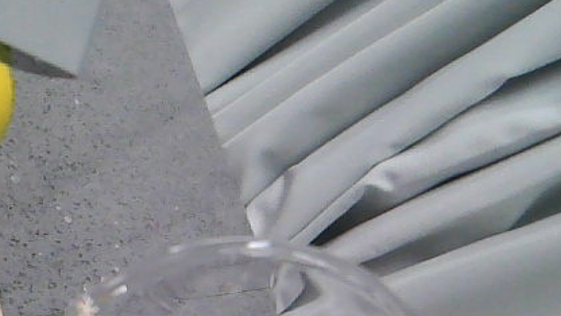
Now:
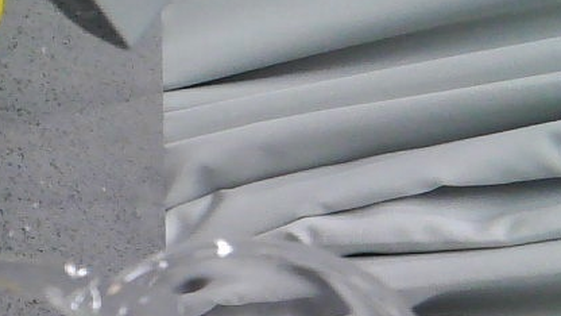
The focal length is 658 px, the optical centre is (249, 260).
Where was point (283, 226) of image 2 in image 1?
[359, 180]
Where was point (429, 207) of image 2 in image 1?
[503, 106]
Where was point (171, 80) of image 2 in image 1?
[207, 82]
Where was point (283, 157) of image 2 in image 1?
[337, 113]
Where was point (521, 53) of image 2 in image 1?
out of view
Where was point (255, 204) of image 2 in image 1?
[325, 169]
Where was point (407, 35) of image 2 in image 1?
out of view
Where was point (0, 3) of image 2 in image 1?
[6, 76]
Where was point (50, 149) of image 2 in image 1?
[113, 189]
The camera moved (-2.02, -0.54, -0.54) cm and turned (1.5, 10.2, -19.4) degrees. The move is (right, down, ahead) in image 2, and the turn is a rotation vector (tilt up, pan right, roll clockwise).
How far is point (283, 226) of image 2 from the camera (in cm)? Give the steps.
Same point in image 1: (359, 180)
Lens distortion: small
Corrected for the turn = (359, 180) rotated by (-1.5, -10.2, 19.4) degrees = (260, 219)
Disparity in x = 260 - 283 = -23 px
Pixels from centre = 260 - 249 = 11 px
Depth = (focal length * move right - pixels from centre * move ahead) / disparity = (658 * (-2.02) - 11 * (-0.54)) / (-23) = (-1329.16 - (-5.94)) / (-23) = -1323.22 / (-23) = 57.5 cm
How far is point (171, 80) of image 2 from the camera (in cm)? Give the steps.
Same point in image 1: (207, 82)
Lens distortion: small
Corrected for the turn = (207, 82) rotated by (-1.5, -10.2, 19.4) degrees = (150, 73)
Disparity in x = 150 - 171 = -21 px
Pixels from centre = 150 - 249 = -99 px
Depth = (focal length * move right - pixels from centre * move ahead) / disparity = (658 * (-2.02) - (-99) * (-0.54)) / (-21) = (-1329.16 - 53.46) / (-21) = -1382.62 / (-21) = 65.8 cm
